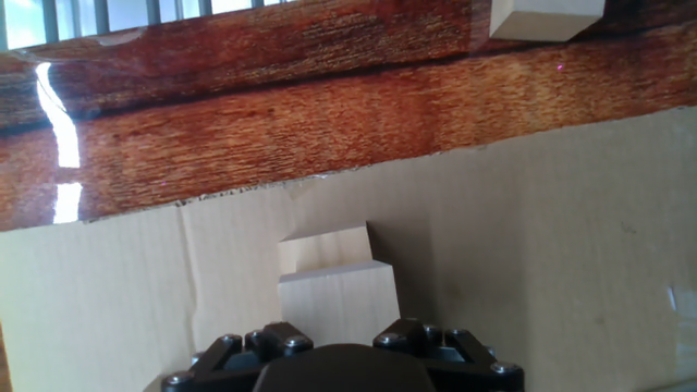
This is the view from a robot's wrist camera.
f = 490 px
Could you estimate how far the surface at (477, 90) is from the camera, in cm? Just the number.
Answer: 37.5
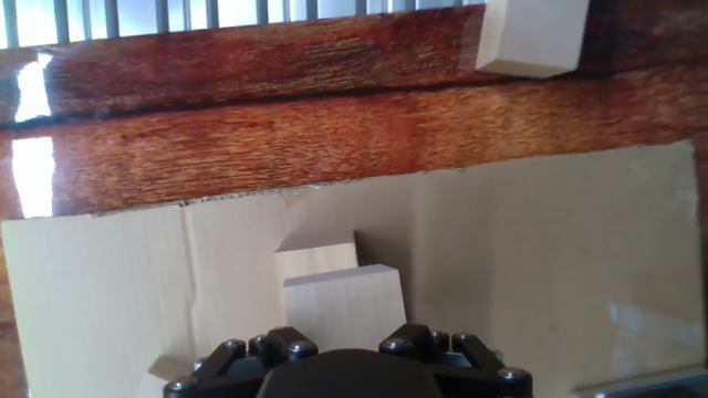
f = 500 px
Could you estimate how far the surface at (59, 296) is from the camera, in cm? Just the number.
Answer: 41.2
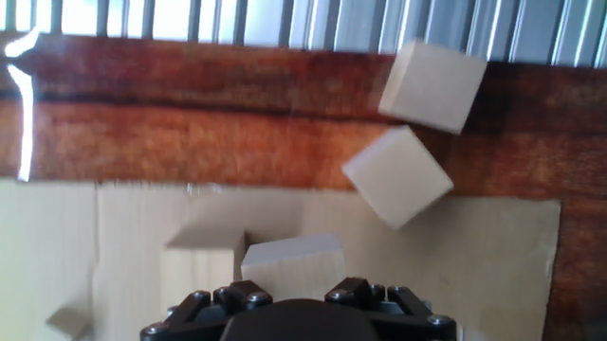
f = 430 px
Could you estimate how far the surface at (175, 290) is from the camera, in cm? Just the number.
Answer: 34.7
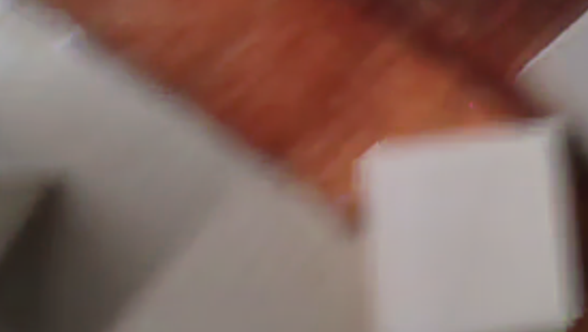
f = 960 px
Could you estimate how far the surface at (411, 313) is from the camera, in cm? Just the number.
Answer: 27.7
